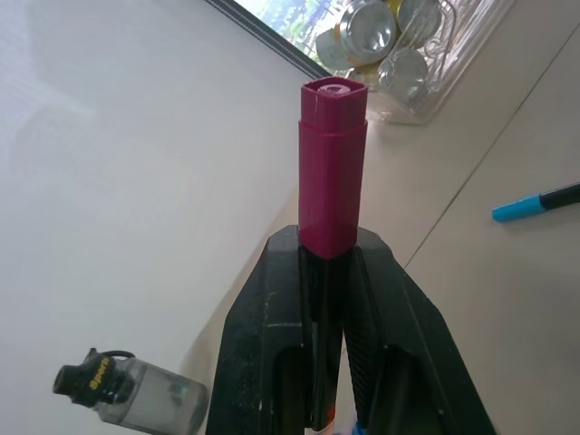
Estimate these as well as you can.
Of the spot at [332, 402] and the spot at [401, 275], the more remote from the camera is the spot at [332, 402].
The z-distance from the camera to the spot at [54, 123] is 0.652 m.
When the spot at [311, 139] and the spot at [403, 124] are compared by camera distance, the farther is the spot at [403, 124].
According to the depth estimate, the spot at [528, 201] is 0.227 m from the camera.
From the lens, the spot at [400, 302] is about 0.064 m away.
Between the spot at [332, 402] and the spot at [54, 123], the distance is 0.747 m.
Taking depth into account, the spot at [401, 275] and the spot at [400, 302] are 0.007 m apart.
